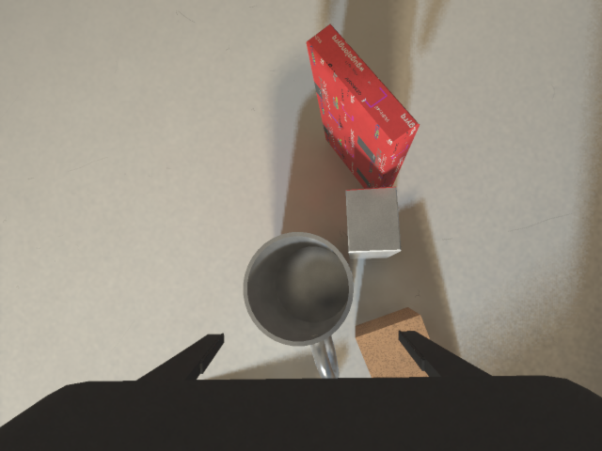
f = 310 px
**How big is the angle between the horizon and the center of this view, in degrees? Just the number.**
77

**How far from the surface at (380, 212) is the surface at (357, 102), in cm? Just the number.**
7.0

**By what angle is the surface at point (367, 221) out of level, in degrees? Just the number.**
0

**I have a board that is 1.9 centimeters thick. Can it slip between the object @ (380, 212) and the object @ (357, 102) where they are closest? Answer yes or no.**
no

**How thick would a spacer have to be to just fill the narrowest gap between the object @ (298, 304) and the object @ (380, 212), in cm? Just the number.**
0.4

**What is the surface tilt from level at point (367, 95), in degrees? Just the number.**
0

